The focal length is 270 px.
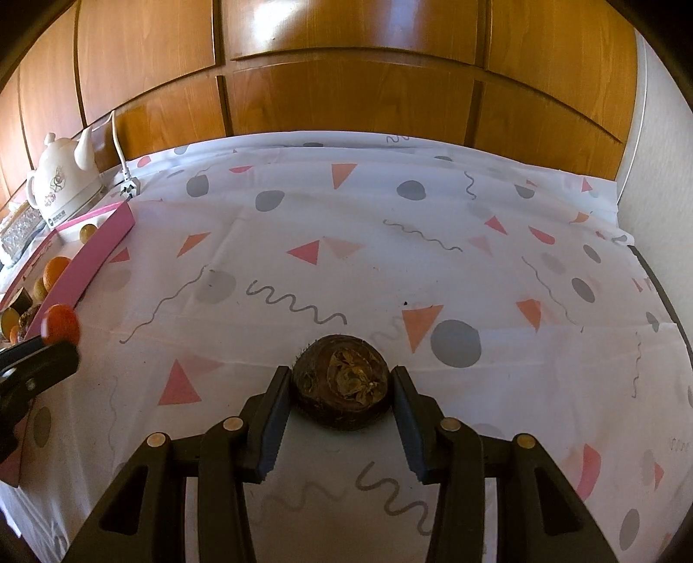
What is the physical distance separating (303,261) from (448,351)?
0.365 ft

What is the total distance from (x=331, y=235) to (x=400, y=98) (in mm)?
281

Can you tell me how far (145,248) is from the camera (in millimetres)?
196

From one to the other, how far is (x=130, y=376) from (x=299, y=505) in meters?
0.117

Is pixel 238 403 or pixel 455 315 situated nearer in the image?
pixel 238 403

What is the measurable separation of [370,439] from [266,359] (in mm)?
65

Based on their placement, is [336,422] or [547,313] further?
[547,313]

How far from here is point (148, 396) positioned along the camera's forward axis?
0.357 feet

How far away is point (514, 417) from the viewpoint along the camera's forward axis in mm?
105

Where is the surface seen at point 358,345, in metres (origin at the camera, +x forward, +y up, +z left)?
(0.116, -0.019, -0.008)

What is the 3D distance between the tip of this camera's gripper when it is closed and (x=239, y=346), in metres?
0.058

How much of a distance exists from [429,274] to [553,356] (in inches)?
4.07

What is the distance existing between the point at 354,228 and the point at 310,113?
10.27 inches

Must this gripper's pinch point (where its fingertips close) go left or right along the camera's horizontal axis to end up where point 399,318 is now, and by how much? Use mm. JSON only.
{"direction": "right", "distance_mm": 32}

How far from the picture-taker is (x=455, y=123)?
0.314 metres

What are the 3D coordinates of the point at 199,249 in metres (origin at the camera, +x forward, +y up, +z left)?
(0.193, 0.042, 0.115)

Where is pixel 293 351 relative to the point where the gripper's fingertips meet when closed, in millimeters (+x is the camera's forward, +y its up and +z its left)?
(6, 11, 25)

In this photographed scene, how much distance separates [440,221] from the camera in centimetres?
21.8

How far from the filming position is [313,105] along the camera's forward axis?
31.7 cm

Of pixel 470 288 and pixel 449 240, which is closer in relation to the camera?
pixel 470 288

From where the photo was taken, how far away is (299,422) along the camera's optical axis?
0.109m

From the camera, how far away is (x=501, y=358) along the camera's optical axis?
12.9 centimetres

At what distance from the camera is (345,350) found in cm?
11.3

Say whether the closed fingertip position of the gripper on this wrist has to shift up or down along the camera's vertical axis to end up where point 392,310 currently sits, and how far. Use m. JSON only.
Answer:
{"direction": "up", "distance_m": 0.031}

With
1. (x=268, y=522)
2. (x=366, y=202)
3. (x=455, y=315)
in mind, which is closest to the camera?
(x=268, y=522)

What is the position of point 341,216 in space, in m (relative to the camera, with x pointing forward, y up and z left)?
(0.219, 0.072, 0.000)

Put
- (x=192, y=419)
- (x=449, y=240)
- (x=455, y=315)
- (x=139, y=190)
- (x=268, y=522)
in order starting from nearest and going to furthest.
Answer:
(x=268, y=522)
(x=192, y=419)
(x=455, y=315)
(x=449, y=240)
(x=139, y=190)
